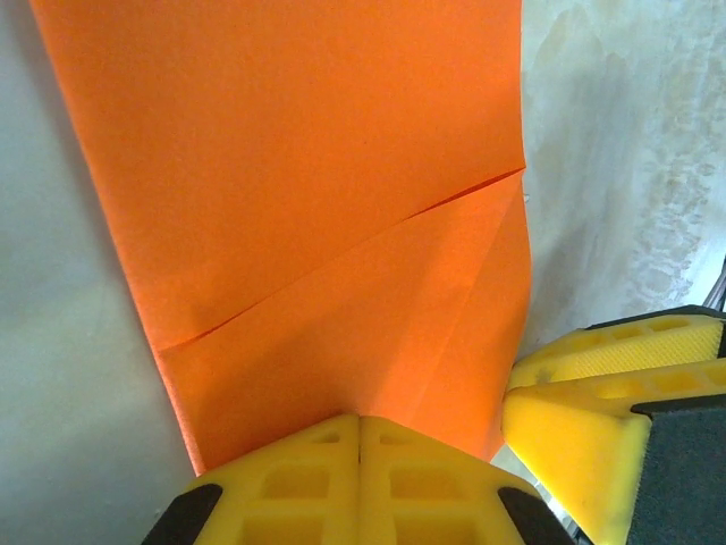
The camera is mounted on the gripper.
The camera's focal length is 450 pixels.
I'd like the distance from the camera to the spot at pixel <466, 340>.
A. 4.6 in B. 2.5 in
A.

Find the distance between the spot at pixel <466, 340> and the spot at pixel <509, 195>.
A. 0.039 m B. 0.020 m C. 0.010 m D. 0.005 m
A.

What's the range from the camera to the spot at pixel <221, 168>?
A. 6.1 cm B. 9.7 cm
A.

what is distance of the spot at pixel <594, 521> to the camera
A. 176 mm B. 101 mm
B.

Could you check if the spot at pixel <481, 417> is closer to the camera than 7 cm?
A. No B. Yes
A.

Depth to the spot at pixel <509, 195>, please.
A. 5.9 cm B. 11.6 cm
B.

